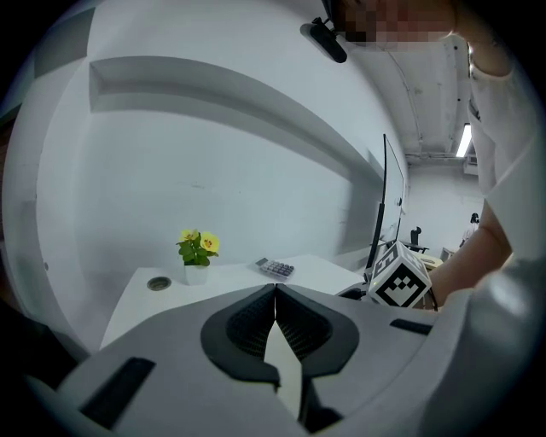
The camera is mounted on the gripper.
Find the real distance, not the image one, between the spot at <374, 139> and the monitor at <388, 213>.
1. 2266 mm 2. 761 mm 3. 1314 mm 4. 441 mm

2

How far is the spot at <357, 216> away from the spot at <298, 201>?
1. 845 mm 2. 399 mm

1

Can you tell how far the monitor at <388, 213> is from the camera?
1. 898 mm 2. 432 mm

1

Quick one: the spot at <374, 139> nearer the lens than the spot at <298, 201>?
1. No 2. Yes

1

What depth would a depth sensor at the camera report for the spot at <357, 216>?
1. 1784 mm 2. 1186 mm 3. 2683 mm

2

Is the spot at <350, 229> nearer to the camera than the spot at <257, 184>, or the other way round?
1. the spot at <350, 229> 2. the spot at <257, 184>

2

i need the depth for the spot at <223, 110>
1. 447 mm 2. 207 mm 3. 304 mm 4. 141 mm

1

